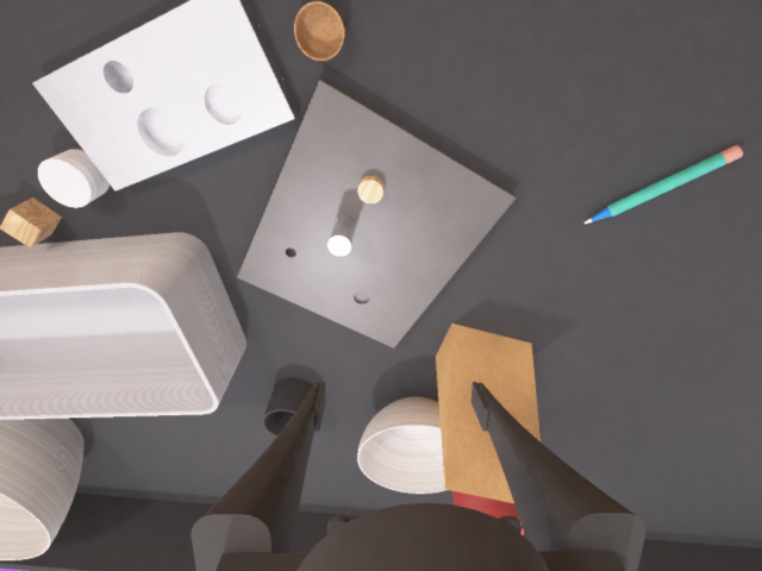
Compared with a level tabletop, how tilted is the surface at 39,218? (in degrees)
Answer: 90
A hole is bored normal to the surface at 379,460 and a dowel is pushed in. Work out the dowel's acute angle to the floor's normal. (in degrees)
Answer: 71
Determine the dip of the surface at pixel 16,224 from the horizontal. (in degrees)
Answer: 0
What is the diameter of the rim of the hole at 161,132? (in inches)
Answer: 1.4
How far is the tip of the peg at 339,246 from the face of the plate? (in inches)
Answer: 1.4
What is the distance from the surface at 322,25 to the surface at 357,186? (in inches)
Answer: 4.3
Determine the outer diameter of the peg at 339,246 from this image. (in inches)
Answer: 0.7
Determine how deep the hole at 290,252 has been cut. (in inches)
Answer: 0.3
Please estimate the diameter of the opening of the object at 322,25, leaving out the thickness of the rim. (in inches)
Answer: 1.2
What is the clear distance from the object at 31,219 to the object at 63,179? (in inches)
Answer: 1.5
